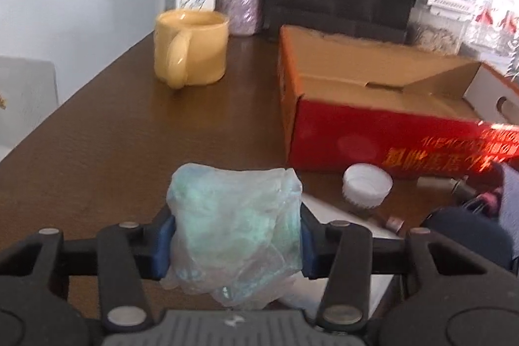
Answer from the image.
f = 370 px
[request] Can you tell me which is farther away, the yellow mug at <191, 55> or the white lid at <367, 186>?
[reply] the yellow mug
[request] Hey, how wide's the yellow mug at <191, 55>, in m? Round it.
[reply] 0.09 m
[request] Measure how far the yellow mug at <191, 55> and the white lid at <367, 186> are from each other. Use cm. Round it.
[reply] 26 cm
